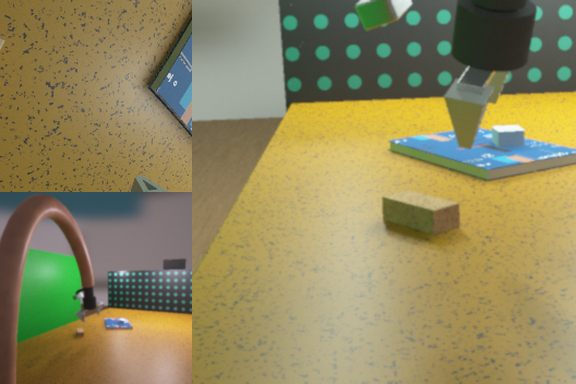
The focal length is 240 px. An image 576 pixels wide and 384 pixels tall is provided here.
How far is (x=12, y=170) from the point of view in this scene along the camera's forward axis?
0.187 meters

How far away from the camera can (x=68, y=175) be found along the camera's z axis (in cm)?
21.4

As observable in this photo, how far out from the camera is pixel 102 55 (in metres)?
0.199

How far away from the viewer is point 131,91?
22.2 cm

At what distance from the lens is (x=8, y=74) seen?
16.7cm

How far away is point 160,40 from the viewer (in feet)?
0.737

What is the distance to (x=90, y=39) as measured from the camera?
0.625 ft

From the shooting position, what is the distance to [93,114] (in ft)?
0.686

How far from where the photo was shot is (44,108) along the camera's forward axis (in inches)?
7.35
